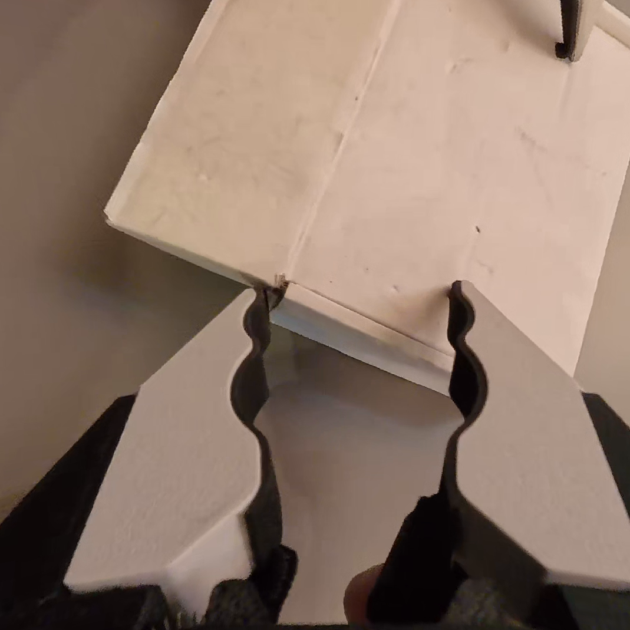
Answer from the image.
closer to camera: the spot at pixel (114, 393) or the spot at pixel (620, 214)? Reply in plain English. The spot at pixel (114, 393), it seems.
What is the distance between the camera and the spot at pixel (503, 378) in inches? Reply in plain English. Estimated at 3.6 in.
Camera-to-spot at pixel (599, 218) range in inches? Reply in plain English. Close to 6.5 in.
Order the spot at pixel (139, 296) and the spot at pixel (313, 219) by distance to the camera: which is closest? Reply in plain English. The spot at pixel (313, 219).
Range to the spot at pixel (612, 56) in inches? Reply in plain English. 7.0 in or so.
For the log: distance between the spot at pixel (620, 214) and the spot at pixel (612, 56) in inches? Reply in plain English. approx 3.3 in
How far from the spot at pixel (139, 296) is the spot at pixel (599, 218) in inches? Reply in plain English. About 6.7 in.
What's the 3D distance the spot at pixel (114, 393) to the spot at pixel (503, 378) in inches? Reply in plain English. It comes to 5.3 in.
